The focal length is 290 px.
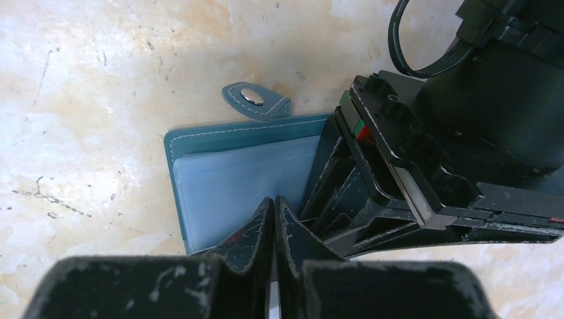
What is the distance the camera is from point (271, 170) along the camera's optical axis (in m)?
0.150

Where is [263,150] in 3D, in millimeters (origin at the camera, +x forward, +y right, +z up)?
(145, -10, 6)

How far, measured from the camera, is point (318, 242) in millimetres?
87

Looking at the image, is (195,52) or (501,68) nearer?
(501,68)

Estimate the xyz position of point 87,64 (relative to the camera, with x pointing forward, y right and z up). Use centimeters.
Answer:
(12.1, -8.3, 4.1)

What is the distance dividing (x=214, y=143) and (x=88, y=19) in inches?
2.82

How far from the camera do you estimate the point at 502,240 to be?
0.128 m

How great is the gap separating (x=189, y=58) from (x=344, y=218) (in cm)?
9.9

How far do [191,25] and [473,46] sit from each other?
0.367 ft

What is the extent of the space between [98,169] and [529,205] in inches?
6.79

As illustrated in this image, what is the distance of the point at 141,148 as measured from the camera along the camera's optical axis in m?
0.137

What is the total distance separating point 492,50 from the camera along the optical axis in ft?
0.301

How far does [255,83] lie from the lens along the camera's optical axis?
0.467 feet

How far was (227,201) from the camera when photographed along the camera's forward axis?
0.483ft

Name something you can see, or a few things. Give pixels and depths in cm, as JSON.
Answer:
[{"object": "counter", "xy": [87, 99], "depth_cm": 12.4}, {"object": "open card holder", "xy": [233, 182], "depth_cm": 14.5}]

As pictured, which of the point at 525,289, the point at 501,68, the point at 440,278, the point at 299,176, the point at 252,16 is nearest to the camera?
the point at 440,278

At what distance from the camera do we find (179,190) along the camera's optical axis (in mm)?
136

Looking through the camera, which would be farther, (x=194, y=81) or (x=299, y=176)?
(x=299, y=176)
